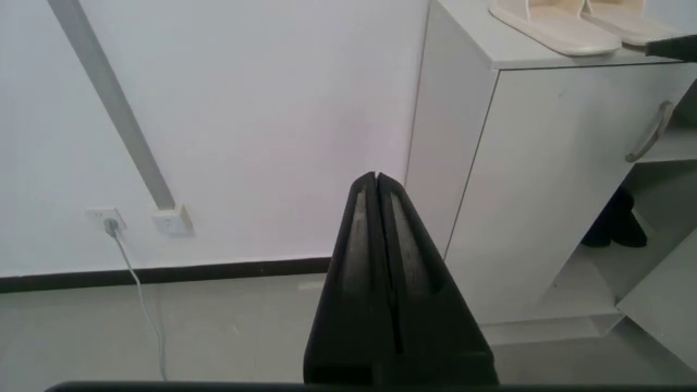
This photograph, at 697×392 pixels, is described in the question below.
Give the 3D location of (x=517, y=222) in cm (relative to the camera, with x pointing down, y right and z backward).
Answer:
(3.2, 23.9, -48.7)

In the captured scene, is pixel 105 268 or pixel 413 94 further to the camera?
pixel 105 268

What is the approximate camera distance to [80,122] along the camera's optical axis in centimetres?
57.8

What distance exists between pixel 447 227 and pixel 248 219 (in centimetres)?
43.8

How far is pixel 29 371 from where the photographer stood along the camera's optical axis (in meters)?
0.75

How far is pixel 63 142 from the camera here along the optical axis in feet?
1.96

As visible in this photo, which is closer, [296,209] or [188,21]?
[188,21]

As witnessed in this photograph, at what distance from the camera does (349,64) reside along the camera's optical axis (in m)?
0.56

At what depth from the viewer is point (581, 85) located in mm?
345

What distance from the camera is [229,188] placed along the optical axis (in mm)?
697

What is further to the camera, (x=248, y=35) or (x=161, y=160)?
(x=161, y=160)

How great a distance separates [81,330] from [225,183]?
513 mm

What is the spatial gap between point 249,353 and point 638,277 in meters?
0.81

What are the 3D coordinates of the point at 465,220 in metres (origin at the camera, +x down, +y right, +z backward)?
(0.027, 0.159, -0.465)

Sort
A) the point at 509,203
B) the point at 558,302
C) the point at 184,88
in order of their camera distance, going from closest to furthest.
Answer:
the point at 509,203 → the point at 184,88 → the point at 558,302

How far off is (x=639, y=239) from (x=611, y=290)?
0.16m

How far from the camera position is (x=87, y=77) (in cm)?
52.9

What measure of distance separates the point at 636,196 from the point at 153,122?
89.4cm

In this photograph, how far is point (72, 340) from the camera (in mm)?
785

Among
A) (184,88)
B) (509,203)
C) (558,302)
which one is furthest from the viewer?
(558,302)

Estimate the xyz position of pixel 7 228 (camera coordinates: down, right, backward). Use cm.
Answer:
(5.8, -69.6, -71.5)

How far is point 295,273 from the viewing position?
34.95 inches

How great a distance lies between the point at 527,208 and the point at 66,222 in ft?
2.81
